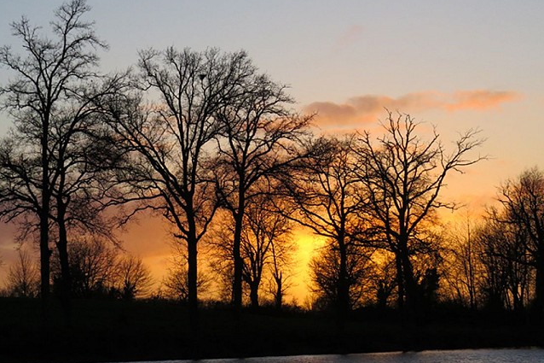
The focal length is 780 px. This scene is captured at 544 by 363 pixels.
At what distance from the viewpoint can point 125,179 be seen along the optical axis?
48699 millimetres

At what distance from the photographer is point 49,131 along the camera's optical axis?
46.9 m

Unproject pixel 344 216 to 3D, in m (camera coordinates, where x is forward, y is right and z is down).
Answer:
(62.99, 5.82, 2.83)

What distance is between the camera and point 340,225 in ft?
209

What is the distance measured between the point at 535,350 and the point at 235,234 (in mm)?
23131

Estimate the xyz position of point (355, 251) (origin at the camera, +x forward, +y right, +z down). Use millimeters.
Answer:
(67241, 7173, 6033)

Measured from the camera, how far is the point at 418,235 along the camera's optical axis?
209ft

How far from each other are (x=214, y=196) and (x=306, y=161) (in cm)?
647

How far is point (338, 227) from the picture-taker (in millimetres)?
63731

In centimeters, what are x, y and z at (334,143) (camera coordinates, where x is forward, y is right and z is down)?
(5768, 464, -278)

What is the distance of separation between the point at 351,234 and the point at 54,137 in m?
26.5

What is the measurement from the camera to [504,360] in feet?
140

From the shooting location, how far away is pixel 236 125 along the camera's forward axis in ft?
167

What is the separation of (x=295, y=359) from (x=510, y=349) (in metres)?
19.9

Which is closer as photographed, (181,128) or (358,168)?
(181,128)

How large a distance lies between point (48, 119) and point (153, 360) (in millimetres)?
15583

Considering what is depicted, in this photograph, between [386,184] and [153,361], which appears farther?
[386,184]

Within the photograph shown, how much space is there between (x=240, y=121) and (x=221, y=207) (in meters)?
5.99

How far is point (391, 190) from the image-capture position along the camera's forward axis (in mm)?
64030

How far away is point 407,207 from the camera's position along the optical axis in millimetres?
63850
